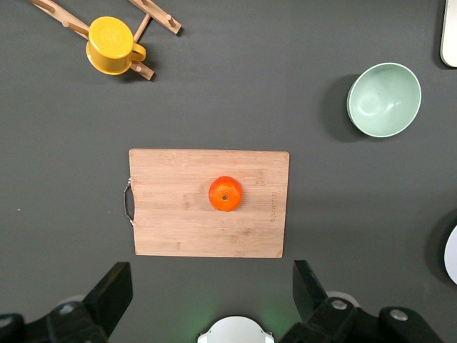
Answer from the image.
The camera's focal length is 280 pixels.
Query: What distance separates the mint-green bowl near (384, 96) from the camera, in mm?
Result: 550 mm.
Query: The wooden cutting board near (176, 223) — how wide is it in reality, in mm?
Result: 325 mm.
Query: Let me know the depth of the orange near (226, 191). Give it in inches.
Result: 21.0 in.
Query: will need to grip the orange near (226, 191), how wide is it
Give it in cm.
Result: 6.6 cm.
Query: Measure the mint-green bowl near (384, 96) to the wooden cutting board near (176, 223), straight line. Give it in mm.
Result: 504 mm.
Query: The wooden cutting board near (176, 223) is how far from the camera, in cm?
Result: 60.4 cm.
